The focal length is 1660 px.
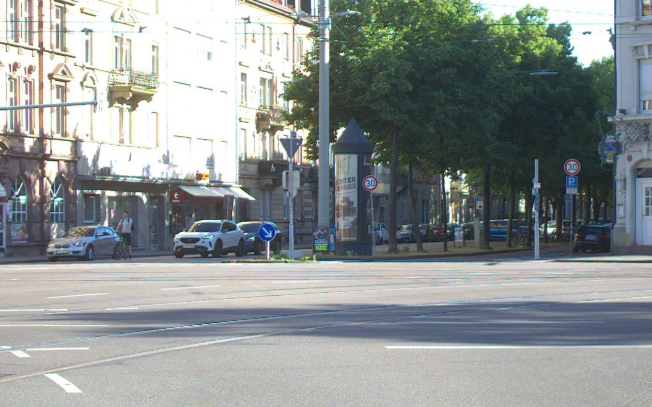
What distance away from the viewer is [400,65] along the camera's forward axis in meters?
67.6

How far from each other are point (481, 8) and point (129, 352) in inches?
2162

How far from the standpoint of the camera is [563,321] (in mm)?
20702

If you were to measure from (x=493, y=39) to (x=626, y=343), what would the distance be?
5221 centimetres

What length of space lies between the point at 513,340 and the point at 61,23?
58.1 m

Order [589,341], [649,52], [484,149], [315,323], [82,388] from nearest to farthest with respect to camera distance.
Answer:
[82,388], [589,341], [315,323], [649,52], [484,149]

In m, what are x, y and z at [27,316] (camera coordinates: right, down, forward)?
(-3.87, 1.45, 21.45)

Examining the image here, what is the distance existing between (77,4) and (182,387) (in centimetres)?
6416

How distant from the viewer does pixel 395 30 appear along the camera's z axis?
66.2 meters

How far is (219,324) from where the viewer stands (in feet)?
64.9

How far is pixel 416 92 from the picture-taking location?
68.7 meters

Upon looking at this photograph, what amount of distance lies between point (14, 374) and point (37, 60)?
5900 cm

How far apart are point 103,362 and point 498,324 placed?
252 inches

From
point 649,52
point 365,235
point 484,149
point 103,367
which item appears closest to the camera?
point 103,367

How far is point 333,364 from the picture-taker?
601 inches

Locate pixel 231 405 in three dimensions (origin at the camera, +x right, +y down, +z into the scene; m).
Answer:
(-0.70, 1.47, 12.15)

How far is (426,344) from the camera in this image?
17.4 meters

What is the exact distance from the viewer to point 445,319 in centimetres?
2089

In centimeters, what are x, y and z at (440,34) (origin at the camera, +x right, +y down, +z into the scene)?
(481, -707, 6988)

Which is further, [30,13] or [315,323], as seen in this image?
[30,13]

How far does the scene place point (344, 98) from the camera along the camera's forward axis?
69.0 metres

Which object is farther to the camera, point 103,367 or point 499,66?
point 499,66

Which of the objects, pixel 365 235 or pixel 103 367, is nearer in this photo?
pixel 103 367
